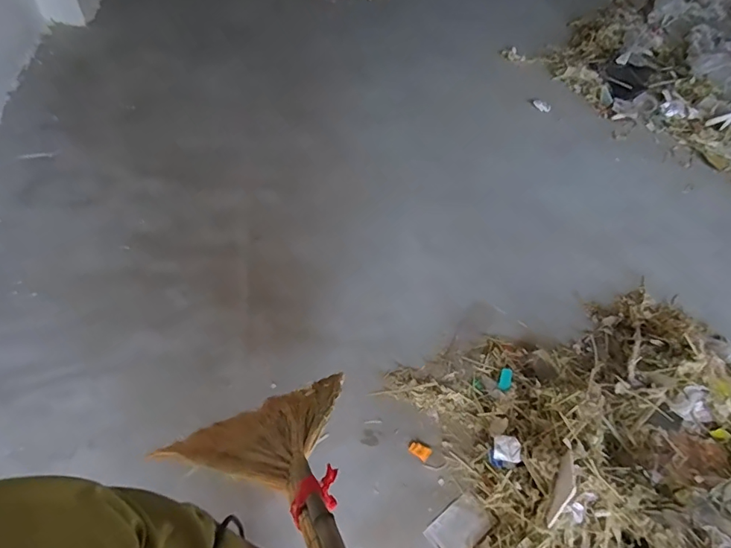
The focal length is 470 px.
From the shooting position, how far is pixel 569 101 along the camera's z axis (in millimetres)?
2344

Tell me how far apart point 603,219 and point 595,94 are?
66.3 centimetres

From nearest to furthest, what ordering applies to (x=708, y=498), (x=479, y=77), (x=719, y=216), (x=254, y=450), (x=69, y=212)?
(x=254, y=450) < (x=708, y=498) < (x=69, y=212) < (x=719, y=216) < (x=479, y=77)

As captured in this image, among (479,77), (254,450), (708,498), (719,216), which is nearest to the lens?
(254,450)

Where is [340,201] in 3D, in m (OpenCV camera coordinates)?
(-0.116, -0.343, 2.210)

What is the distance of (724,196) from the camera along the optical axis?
2065mm

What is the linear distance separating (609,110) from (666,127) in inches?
10.62

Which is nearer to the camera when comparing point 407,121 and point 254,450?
point 254,450

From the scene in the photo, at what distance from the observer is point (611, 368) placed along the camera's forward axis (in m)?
1.471

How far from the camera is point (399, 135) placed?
2.455 meters

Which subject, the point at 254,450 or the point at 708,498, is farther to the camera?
the point at 708,498

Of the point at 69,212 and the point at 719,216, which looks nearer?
the point at 69,212

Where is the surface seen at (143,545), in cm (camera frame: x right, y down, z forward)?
(-15.5, 19.0, 32.7)

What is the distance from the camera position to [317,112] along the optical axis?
2.331 metres

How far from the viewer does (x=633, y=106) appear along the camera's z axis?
2.255 meters

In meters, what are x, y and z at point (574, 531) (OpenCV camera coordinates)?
(0.500, 0.617, 1.117)

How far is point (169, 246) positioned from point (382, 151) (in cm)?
118.6

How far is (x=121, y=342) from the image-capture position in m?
1.566

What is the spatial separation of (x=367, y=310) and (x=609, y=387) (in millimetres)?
823

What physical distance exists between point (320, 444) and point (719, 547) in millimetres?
1042

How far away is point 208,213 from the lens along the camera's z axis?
1.828 metres

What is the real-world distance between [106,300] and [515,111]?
6.700ft

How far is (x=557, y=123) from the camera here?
7.605 ft
